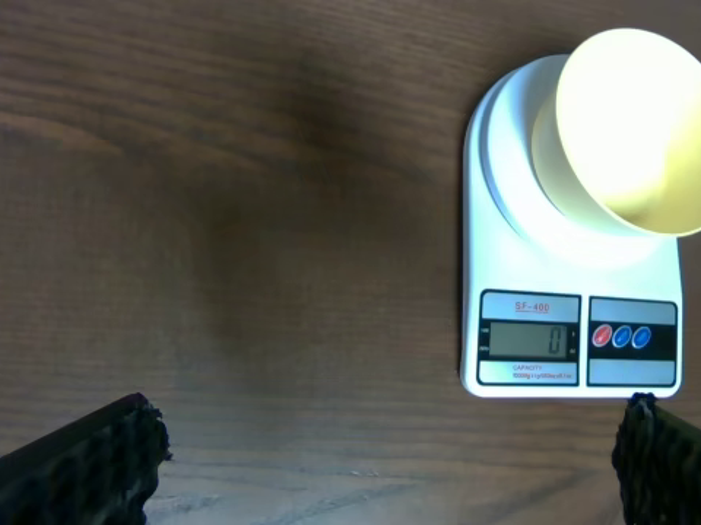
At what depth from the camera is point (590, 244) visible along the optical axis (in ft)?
0.90

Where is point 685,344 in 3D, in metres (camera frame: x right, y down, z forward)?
(0.236, 0.058, 0.311)

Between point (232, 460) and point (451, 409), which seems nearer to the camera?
point (232, 460)

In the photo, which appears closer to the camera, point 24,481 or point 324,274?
point 24,481

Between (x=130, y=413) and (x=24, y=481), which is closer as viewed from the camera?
(x=24, y=481)

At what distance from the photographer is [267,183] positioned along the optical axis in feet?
0.93

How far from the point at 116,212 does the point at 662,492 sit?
0.27 m

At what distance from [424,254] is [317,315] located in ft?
0.25

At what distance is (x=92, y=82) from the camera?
278 mm

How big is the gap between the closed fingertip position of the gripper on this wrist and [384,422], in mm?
182

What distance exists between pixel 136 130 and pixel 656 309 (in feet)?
1.09

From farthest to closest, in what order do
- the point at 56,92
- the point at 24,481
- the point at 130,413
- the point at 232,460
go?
the point at 56,92
the point at 232,460
the point at 130,413
the point at 24,481

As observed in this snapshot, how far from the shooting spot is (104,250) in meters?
0.26

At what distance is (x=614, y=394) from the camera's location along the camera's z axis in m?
0.28

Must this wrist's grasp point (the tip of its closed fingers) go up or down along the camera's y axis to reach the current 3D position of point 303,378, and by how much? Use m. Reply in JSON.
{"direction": "down", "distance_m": 0.030}

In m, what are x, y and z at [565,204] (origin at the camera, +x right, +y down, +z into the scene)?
(0.119, -0.032, 0.251)

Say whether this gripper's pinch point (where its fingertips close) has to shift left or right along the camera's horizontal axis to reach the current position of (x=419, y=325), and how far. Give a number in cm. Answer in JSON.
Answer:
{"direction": "right", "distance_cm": 3.4}

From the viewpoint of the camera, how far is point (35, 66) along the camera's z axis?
27.4 cm

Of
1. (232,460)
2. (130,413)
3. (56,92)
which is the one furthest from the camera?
(56,92)

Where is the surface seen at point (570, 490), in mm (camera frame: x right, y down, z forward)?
(135, 140, 278)

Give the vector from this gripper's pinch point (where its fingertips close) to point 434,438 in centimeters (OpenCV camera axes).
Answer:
(4.1, 6.8, 17.6)

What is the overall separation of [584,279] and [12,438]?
0.32 metres

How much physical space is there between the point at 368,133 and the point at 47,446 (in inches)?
10.05

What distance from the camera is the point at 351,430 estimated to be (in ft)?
0.87

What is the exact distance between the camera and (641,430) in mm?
82

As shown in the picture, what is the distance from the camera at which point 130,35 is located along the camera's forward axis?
0.29 metres

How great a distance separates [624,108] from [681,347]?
159 millimetres
